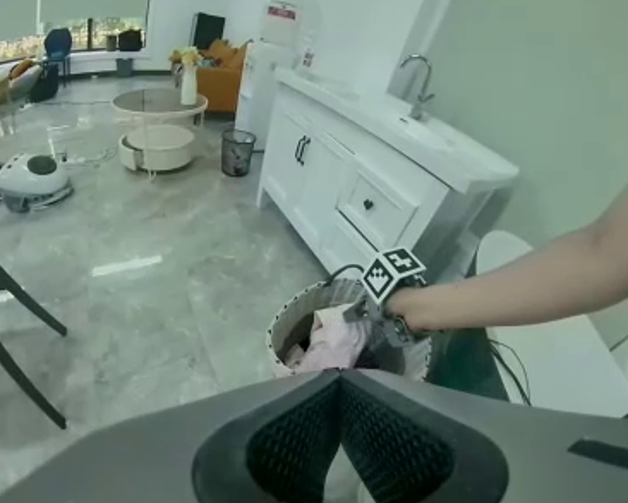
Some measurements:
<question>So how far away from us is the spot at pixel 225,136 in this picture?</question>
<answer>Around 1.698 meters.</answer>
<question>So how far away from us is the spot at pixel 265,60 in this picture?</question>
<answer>Around 1.680 meters.</answer>
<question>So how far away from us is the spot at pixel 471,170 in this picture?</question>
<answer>Around 0.595 meters.</answer>
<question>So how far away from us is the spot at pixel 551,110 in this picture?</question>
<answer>Around 0.719 meters.</answer>
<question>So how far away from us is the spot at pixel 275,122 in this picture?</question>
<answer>Around 1.233 meters.</answer>
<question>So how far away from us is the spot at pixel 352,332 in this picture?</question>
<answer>Around 0.528 meters.</answer>
